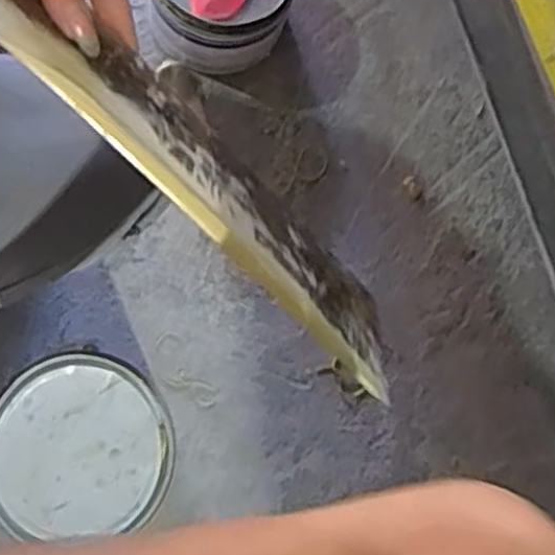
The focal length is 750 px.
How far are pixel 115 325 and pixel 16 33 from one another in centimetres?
47.5

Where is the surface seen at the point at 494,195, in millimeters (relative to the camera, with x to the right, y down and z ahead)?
(236, -92, 850)

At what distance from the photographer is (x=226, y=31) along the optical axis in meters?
0.72

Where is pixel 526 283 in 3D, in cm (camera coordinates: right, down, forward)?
(26.2, 0.3, 84.4)

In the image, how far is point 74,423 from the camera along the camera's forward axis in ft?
1.97

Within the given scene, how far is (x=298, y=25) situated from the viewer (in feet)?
2.75

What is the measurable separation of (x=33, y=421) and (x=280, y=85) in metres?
0.44

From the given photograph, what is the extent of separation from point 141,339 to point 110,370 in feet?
0.53

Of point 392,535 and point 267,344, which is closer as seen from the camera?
point 392,535

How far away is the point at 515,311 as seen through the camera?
834 mm

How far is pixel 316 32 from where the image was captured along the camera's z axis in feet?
2.76

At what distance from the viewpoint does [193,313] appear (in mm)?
780

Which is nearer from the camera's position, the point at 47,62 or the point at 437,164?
the point at 47,62

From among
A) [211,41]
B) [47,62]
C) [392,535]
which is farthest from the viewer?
[211,41]

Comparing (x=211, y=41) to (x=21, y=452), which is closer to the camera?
(x=21, y=452)

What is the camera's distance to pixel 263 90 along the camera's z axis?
820 millimetres

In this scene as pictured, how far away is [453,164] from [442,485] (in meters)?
0.62

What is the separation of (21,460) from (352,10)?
0.59m

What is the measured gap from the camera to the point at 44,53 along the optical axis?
330mm

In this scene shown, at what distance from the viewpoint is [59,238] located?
51.7cm

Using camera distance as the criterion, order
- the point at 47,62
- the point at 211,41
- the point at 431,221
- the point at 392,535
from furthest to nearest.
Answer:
1. the point at 431,221
2. the point at 211,41
3. the point at 47,62
4. the point at 392,535

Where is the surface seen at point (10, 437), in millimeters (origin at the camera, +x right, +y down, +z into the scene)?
(-208, 123, 592)

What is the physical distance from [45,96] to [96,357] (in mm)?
215
